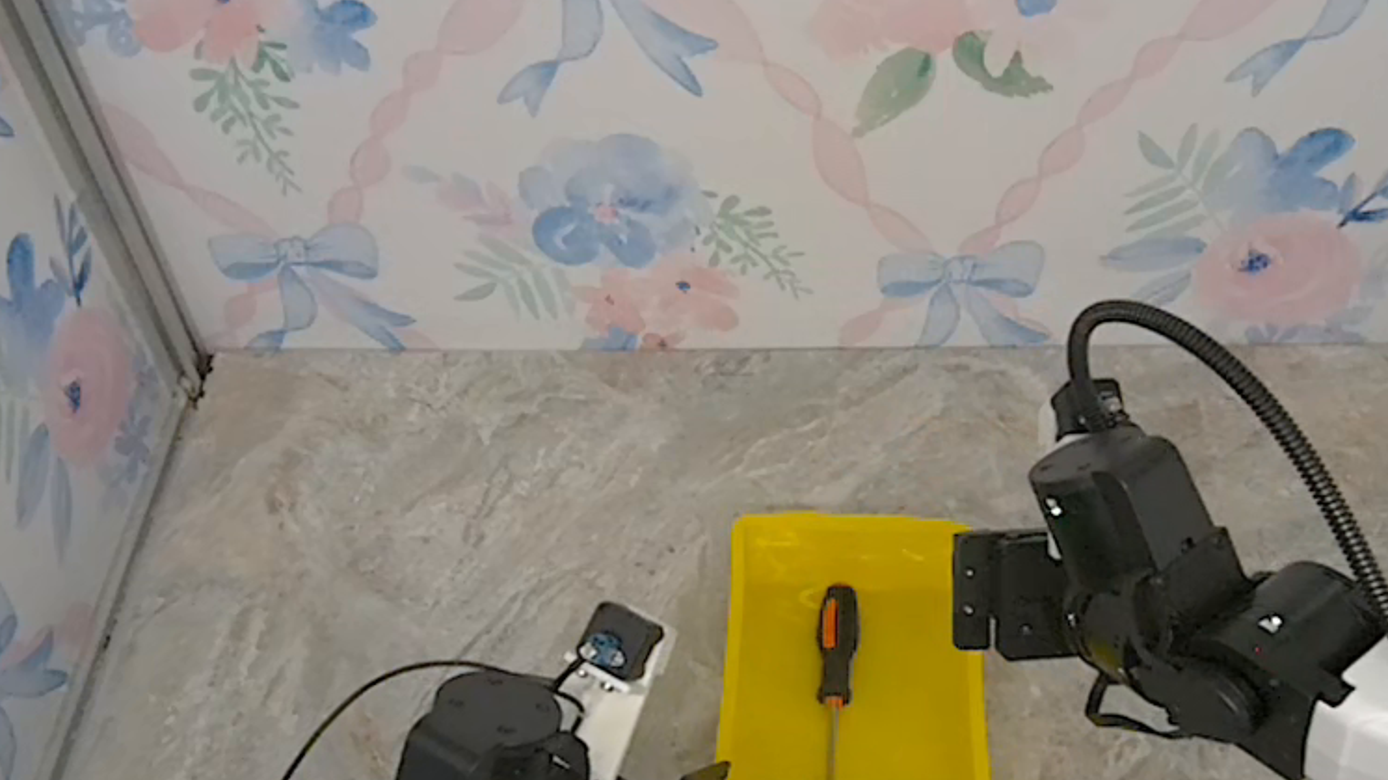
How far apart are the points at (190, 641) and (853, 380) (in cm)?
57.6
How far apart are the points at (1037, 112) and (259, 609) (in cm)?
70.8
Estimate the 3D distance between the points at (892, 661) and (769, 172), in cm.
40.4
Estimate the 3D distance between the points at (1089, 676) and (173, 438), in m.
0.814
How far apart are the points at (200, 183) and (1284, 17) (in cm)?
84.7
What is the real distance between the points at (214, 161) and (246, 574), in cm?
32.8
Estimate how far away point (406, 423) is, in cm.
117.9
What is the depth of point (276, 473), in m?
1.150
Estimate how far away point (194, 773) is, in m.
0.978
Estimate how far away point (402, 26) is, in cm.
101.7
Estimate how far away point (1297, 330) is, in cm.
124.7
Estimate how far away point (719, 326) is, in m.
1.237
